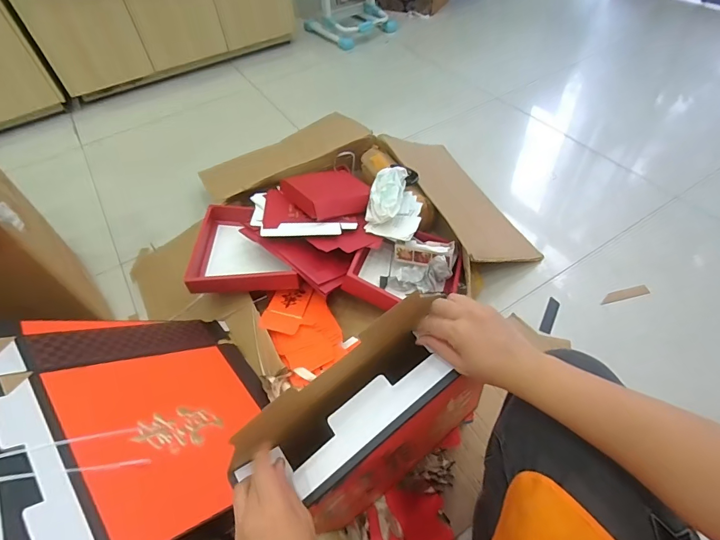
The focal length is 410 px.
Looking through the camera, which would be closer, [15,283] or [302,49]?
[15,283]

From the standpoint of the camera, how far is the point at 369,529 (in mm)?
788

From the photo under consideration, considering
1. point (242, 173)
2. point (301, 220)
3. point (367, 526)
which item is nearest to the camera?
point (367, 526)

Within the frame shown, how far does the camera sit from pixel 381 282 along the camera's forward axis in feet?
3.572

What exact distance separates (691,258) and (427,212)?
0.876 metres

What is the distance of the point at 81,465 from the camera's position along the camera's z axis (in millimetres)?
595

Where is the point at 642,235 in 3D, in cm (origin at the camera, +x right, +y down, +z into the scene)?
(95.3, -11.7, 137.4)

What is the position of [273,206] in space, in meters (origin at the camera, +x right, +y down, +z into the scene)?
(-0.253, -0.185, 1.188)

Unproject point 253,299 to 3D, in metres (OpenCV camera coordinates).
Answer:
(-0.290, 0.079, 1.104)

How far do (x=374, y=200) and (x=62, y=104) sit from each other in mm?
1720

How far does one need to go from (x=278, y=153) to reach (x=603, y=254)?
1275mm

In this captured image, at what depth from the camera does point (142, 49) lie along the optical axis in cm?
190.1

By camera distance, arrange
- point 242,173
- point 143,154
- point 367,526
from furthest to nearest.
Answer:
point 143,154
point 242,173
point 367,526

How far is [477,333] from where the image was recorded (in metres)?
0.448

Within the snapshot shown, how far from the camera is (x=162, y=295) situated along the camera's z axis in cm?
118.0

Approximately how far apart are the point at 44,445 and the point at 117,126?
1.671 meters

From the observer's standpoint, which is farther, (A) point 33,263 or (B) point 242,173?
(B) point 242,173

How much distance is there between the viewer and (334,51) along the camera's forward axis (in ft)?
7.576

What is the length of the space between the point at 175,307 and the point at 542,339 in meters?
0.995

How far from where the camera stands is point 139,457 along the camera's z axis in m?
0.653

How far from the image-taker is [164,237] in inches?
54.25

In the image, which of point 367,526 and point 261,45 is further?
point 261,45

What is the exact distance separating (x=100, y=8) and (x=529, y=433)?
2232 millimetres
